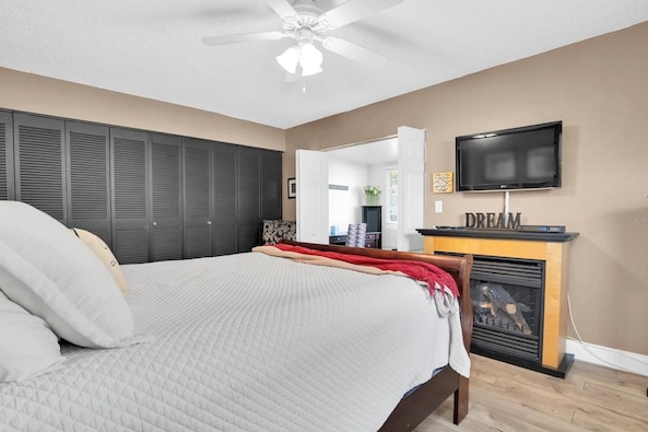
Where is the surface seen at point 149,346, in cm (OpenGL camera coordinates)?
(-46, -34, -85)

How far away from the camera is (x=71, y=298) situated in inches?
32.0

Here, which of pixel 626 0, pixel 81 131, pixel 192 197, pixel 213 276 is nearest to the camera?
pixel 213 276

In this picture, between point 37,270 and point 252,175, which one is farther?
point 252,175

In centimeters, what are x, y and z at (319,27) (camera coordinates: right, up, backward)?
(-3, 120, -210)

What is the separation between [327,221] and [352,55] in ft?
8.97

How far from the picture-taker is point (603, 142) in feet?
8.44

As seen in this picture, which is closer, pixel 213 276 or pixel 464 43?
pixel 213 276

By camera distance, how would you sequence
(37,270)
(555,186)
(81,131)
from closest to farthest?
(37,270)
(555,186)
(81,131)

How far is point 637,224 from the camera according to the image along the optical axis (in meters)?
2.42

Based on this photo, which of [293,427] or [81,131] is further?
[81,131]

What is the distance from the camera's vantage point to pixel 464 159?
3.25 m

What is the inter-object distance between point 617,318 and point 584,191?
0.99m

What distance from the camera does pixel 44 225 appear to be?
2.80 feet

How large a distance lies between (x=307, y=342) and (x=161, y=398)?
441 mm

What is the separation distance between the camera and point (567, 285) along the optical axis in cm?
270

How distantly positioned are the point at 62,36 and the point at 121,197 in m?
1.81

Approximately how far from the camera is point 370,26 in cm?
249

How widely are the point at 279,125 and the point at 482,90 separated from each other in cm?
304

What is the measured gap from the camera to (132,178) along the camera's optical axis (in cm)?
397

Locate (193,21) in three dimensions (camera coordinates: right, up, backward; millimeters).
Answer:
(-957, 1427, -2406)

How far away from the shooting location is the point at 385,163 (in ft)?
25.3

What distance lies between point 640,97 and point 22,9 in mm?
4408
